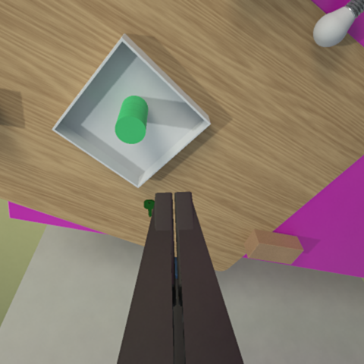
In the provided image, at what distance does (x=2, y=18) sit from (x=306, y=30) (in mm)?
314

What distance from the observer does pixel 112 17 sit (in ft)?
0.876

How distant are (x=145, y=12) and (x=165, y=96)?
0.087 m

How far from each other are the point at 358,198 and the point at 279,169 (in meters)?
0.161

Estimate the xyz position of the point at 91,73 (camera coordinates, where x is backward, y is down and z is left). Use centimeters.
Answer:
(-29.9, -12.3, 10.3)

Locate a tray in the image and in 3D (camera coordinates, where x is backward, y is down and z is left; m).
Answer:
(105, 105), at (-0.320, -0.093, 0.093)

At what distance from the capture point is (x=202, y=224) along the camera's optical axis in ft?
1.528

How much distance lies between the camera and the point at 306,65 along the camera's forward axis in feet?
1.013

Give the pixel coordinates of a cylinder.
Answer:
(132, 120)

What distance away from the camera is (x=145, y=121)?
28.9 cm

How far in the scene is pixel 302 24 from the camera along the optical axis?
0.283 meters

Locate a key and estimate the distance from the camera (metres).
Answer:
[148,205], 0.426 metres

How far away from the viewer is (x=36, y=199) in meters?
0.410

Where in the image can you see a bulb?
[338, 23]

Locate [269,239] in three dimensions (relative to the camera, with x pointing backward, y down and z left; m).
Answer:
(-0.469, 0.100, -0.153)

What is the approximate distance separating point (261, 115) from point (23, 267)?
2.211 metres

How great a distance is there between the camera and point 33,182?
0.389 m

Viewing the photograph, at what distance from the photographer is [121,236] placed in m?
0.474

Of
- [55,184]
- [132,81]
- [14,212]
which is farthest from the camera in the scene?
[14,212]

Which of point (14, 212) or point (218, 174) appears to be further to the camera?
point (14, 212)

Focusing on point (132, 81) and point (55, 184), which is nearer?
point (132, 81)
